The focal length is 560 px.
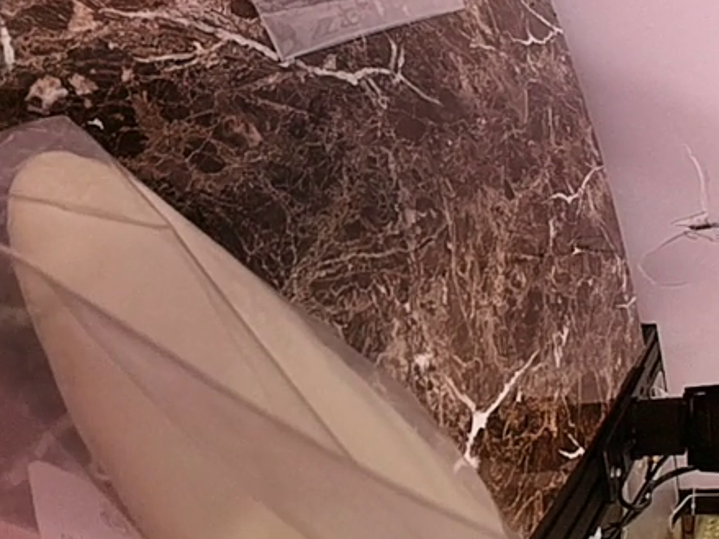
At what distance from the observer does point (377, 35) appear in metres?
0.322

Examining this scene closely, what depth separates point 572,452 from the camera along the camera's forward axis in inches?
17.09

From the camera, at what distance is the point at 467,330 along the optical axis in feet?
1.113

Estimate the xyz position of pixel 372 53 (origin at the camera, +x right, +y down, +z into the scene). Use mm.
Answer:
(7, -127, 315)

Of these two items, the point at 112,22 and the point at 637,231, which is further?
the point at 637,231

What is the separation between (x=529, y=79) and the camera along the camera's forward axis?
1.625 feet

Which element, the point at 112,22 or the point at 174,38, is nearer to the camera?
the point at 112,22

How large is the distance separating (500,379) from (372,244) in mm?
143

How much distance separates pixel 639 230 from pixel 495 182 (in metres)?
0.401

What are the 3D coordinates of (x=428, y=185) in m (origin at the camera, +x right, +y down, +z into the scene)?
(0.041, -0.050, 0.334)

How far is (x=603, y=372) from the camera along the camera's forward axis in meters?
0.515

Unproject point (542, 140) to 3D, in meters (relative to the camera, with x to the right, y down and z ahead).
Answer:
(0.167, -0.120, 0.488)

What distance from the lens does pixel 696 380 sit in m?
0.699

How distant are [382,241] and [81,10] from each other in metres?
0.183

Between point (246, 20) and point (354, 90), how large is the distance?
2.94 inches

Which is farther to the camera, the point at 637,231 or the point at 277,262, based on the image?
the point at 637,231

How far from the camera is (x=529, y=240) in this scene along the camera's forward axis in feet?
1.411

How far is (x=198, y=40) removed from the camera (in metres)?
0.224

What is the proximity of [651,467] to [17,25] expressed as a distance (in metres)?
0.674

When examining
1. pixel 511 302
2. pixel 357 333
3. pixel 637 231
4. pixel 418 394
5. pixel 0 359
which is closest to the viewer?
pixel 0 359

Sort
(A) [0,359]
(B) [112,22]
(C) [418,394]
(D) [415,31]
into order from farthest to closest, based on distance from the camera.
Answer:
(D) [415,31]
(C) [418,394]
(B) [112,22]
(A) [0,359]

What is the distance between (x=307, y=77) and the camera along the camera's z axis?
0.271 m

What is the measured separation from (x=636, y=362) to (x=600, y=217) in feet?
0.613
